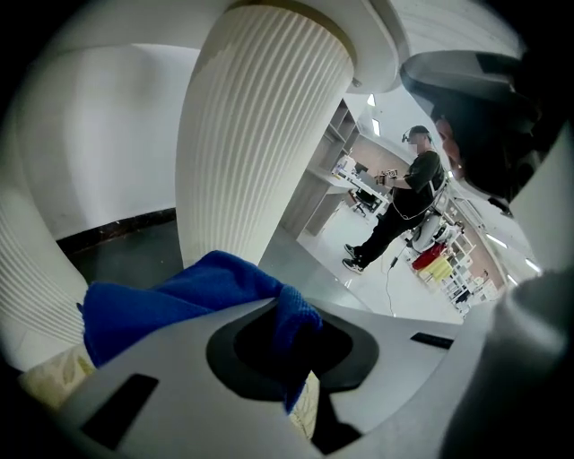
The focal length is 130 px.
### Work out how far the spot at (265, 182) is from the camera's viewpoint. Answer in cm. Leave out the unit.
26.2

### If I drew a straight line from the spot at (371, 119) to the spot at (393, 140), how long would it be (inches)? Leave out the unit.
46.2

